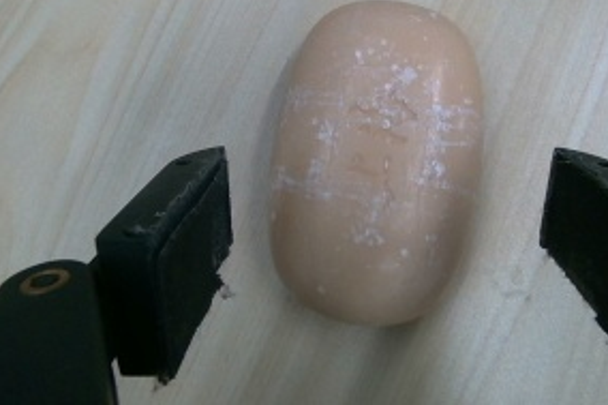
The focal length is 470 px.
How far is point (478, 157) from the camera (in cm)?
12.8
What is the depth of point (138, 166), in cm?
14.9
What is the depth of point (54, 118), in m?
0.152
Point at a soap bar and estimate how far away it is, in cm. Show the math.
Location: (377, 157)
Edge pixels: (345, 320), (408, 5)
Size in pixels = √((408 − 345)² + (320 − 5)²) = 321 px
True size ≈ 8.9 cm
Distance from the camera = focal length × true size ÷ size in pixels = 470 × 8.9 ÷ 321 = 13.0 cm
